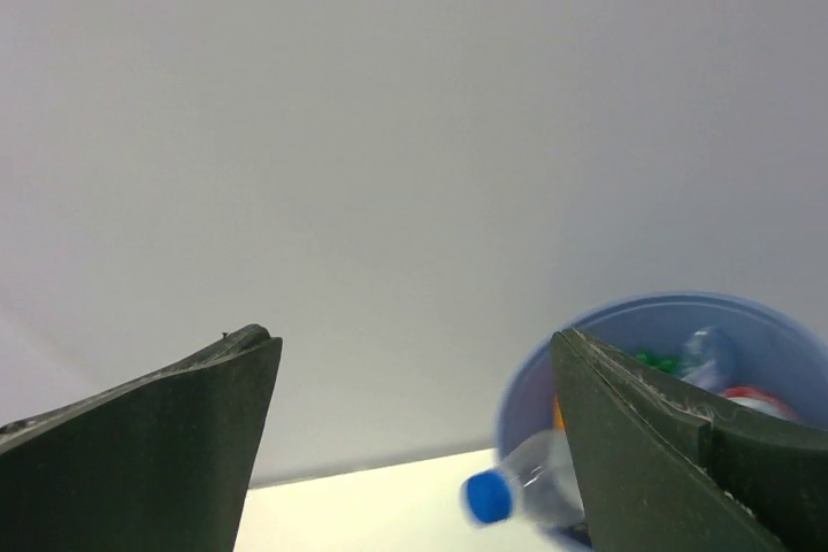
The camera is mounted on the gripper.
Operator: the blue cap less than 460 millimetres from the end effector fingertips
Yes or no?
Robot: yes
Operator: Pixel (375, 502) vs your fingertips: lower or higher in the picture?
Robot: lower
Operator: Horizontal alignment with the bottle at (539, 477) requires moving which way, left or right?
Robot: right
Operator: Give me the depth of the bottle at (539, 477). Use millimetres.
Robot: about 333 millimetres
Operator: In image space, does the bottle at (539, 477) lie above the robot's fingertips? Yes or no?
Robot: no
